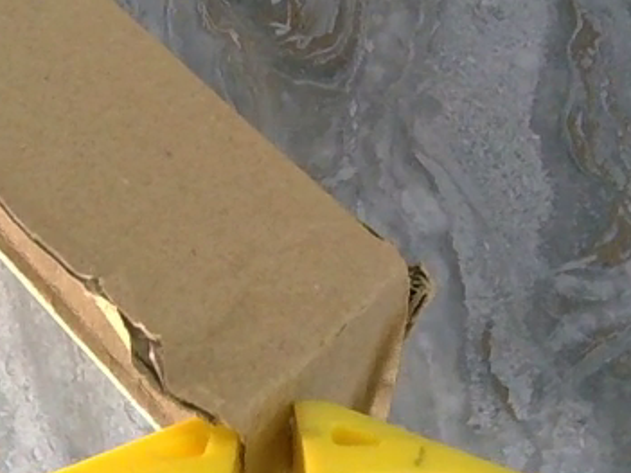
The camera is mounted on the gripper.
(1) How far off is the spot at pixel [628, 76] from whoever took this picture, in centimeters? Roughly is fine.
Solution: 34 centimeters.
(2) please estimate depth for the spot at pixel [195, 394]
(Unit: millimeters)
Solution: 84 millimeters.
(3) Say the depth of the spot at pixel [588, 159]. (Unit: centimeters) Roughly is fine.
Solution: 33 centimeters.
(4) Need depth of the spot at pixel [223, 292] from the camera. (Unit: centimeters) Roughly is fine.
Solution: 9 centimeters.
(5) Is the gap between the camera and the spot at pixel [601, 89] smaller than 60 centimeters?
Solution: Yes.
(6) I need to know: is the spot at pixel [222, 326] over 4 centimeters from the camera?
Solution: Yes.
